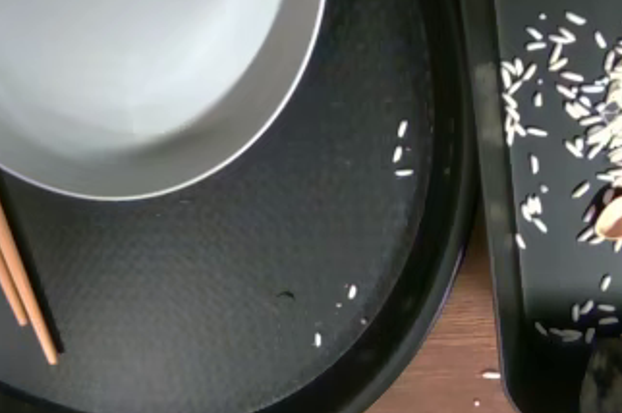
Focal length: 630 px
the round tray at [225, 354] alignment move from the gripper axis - Left: 3 centimeters, then down: 13 centimeters
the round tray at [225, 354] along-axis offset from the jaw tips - 14 centimeters
